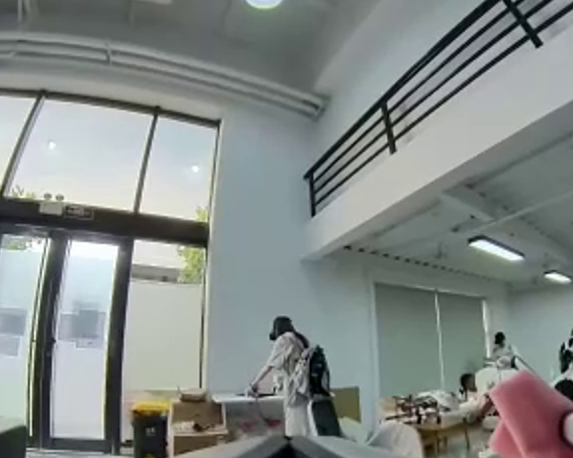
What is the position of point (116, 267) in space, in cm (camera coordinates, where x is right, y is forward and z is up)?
(-182.7, 299.8, -35.7)

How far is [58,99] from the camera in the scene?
134.31 inches

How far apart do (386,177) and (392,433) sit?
2.03 m

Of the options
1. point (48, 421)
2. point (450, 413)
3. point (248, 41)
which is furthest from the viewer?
point (248, 41)

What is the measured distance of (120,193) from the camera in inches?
130.16

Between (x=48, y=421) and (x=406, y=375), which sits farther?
(x=406, y=375)

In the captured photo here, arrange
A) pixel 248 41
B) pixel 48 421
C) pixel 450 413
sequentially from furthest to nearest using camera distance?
1. pixel 248 41
2. pixel 450 413
3. pixel 48 421

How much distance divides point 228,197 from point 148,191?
0.95 m

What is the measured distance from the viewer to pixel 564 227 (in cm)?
295.7

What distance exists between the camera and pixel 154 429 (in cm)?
224.0

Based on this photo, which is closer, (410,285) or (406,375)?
(406,375)

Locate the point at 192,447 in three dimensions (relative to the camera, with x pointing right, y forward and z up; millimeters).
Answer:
(-728, 1859, -1625)

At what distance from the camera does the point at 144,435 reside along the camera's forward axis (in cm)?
218.6

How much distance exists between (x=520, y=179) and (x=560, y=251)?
2.16 meters

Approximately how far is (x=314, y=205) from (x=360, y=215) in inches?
46.28

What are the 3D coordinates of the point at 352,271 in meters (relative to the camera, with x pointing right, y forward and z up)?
(0.869, 3.907, -0.540)

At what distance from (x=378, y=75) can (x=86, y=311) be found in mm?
3986

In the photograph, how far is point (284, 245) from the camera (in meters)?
3.64

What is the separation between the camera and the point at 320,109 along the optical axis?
431.4cm

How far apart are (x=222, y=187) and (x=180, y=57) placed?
1.72m

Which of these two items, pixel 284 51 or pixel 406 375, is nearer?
pixel 406 375

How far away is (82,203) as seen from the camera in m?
3.08

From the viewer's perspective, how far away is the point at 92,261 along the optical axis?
9.649 feet
